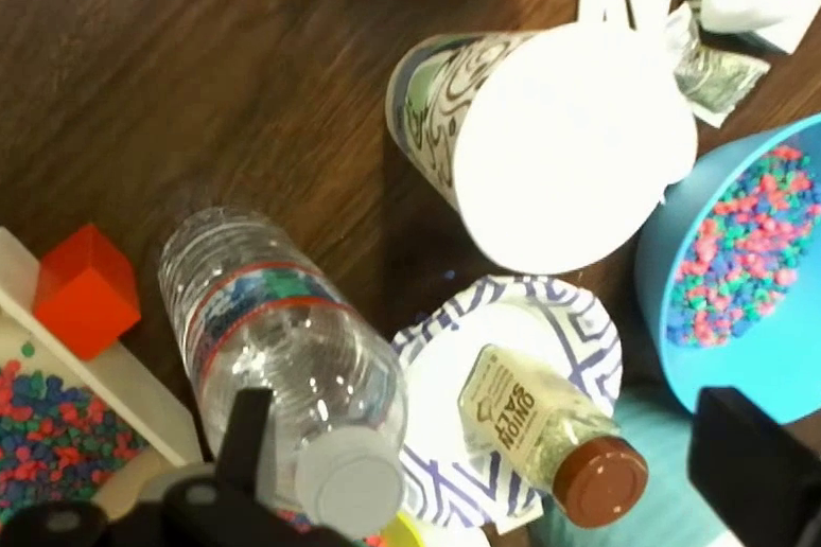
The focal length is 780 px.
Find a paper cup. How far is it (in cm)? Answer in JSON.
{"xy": [541, 123], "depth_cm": 26.6}
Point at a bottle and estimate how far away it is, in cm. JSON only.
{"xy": [531, 417], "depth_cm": 38.2}
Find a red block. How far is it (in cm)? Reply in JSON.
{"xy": [84, 293], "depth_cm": 30.1}
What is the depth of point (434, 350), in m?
0.424
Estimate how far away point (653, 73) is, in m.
0.264
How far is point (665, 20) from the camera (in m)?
0.380
